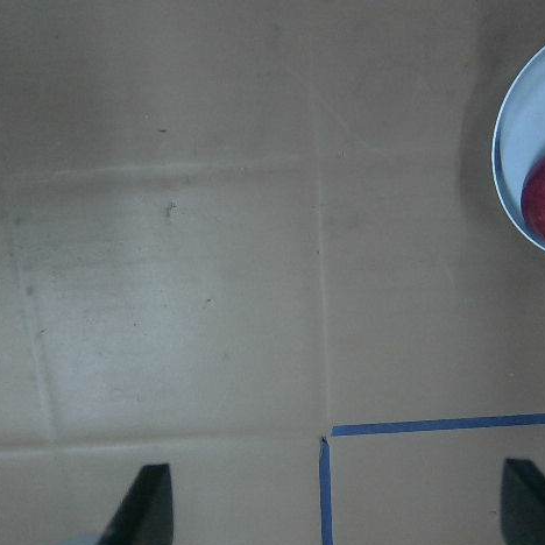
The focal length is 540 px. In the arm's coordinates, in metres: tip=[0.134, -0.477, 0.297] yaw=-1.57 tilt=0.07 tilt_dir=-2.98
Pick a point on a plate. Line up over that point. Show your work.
Plate: pixel (536, 122)
Going straight down, the gripper lands at: (306, 290)
Offset right in the picture ≈ 0.181 m
Offset up in the picture ≈ 0.130 m
Picture right, in the arm's axes = (cos(yaw), sin(yaw)) = (cos(-1.57), sin(-1.57)) = (0.001, -1.000)
Picture up, in the arm's axes = (-sin(yaw), cos(yaw)) = (1.000, 0.001)
Move = offset right × picture right + offset up × picture up = 0.181 × (0.001, -1.000) + 0.130 × (1.000, 0.001) = (0.130, -0.181) m
Goal = tip + move = (0.134, -0.477) + (0.130, -0.181) = (0.264, -0.658) m
Distance to move = √(0.130² + (-0.181)²) = 0.223 m
Lined up before moving (within 0.02 m)? 0.223 ≥ 0.02, so no
